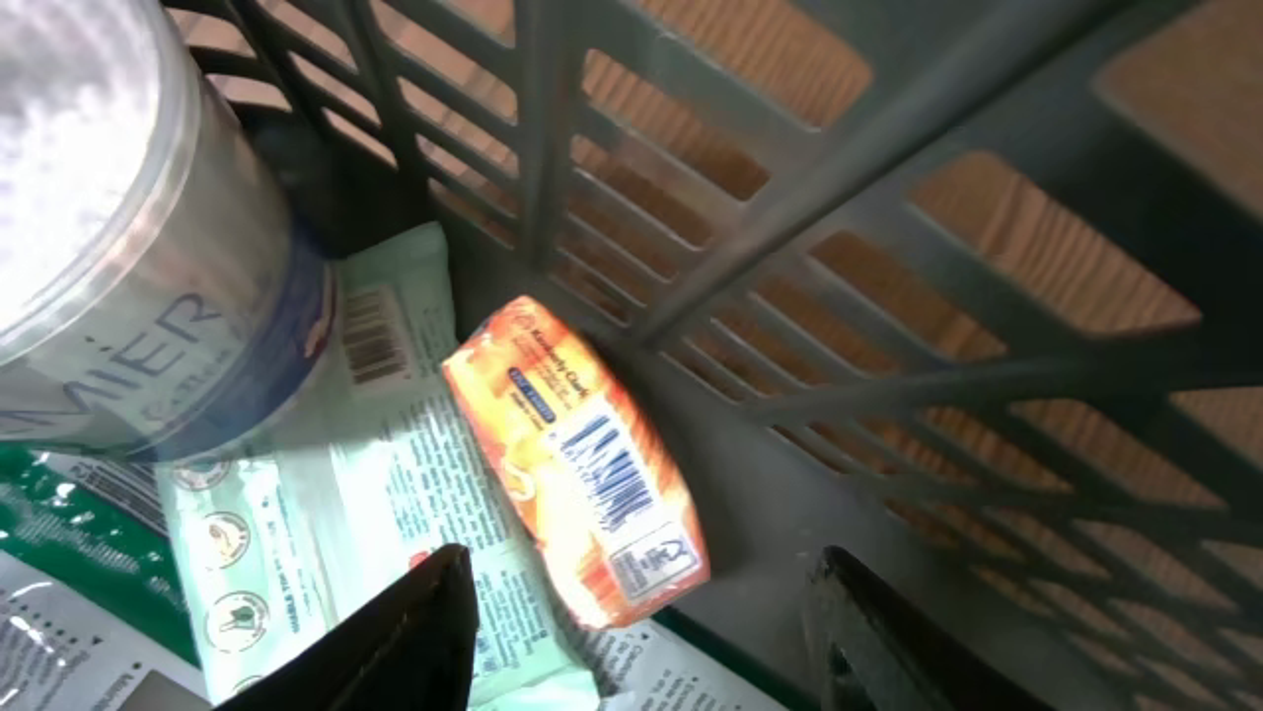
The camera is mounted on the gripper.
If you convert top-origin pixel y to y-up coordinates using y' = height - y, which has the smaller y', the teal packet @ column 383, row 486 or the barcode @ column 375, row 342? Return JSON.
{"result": "the teal packet"}
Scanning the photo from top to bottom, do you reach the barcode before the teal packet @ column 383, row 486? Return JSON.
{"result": "yes"}
